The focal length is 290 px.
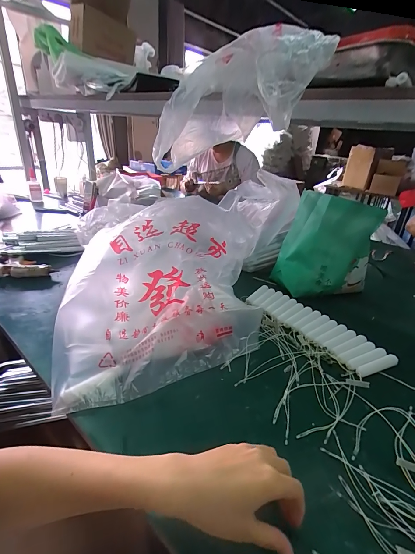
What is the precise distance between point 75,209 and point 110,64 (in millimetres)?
588

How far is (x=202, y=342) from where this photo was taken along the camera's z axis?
0.482 metres

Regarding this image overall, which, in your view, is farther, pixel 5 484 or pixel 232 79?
pixel 232 79

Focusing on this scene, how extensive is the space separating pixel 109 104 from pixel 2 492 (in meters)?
0.938

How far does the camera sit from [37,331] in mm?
545

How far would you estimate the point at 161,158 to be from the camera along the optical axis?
595mm

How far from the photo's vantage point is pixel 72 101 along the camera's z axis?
96.2cm

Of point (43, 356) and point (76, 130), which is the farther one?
point (76, 130)

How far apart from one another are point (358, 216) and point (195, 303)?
14.60 inches

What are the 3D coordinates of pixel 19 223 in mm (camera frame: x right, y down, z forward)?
(-817, -232, 1264)

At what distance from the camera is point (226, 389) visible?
1.461ft

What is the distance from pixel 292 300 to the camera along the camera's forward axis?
664 mm

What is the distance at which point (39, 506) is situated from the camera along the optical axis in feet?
0.867

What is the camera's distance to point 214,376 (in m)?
0.466

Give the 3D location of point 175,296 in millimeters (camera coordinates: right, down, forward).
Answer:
(-56, 34, 512)

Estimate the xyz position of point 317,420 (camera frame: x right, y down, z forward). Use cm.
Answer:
(15.2, 19.8, 40.2)

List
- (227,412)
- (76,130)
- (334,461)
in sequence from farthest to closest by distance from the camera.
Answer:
(76,130), (227,412), (334,461)

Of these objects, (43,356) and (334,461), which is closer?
(334,461)

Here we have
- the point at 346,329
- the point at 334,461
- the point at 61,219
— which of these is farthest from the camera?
the point at 61,219

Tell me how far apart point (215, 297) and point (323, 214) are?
30.8 centimetres

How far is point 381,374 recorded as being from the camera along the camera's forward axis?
48.8cm

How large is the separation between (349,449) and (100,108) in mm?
1075

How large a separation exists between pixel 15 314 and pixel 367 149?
7.881 ft
